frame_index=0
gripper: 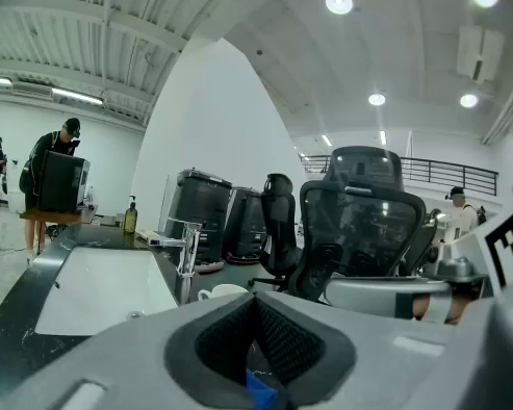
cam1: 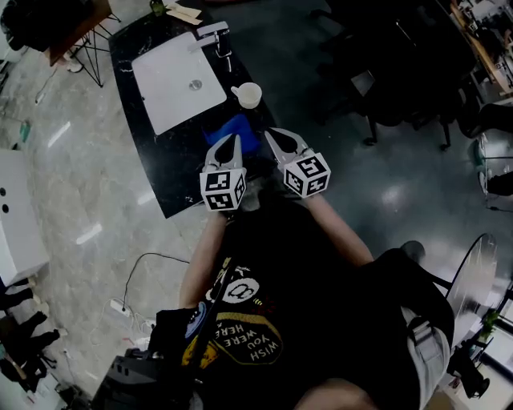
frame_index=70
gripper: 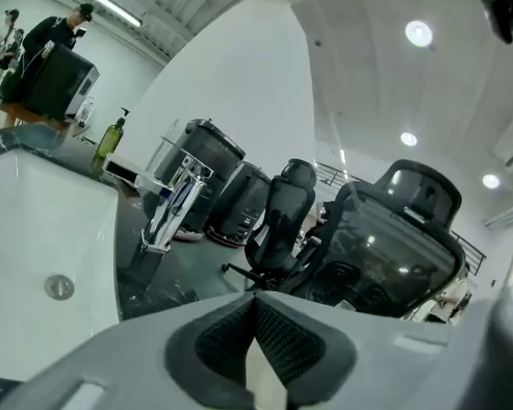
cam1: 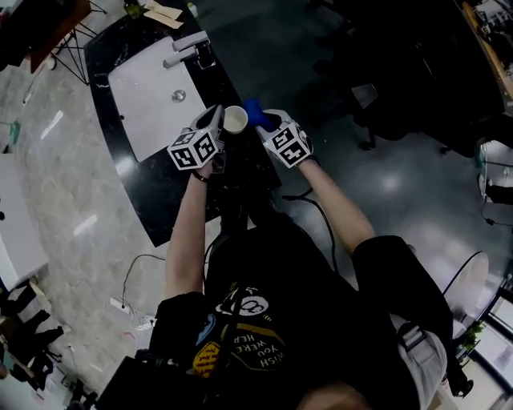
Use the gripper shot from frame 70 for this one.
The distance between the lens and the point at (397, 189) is 41 cm.
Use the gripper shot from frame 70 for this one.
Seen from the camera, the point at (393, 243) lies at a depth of 41 cm.
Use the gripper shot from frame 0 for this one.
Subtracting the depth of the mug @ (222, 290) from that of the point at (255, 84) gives 266 cm.
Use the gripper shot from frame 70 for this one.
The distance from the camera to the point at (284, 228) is 107 cm.
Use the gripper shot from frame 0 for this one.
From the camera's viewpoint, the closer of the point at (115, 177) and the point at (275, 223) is the point at (275, 223).
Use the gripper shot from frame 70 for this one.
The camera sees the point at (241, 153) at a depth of 143 cm.
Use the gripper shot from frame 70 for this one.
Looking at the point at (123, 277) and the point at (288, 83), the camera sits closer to the point at (123, 277).
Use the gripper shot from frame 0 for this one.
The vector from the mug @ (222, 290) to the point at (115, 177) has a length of 459 cm.
